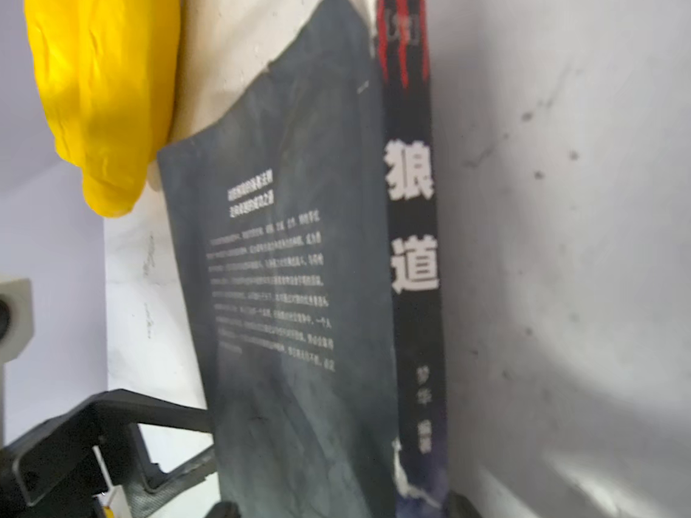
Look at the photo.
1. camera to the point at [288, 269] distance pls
11.8 cm
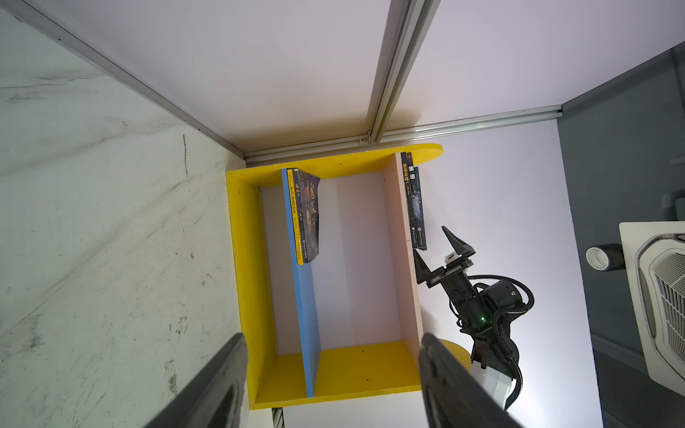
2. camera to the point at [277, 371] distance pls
65.9 cm
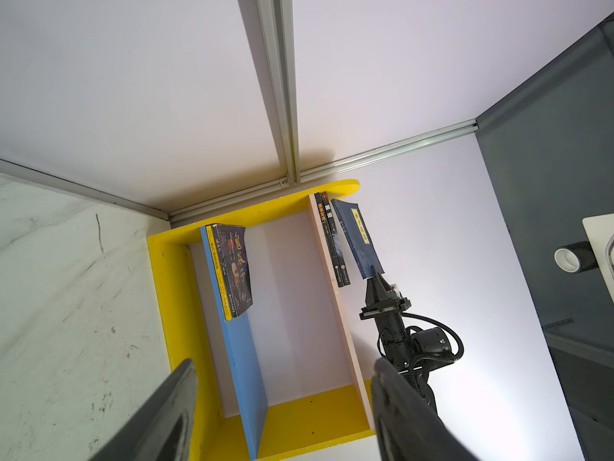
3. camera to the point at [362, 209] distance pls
80.4 cm
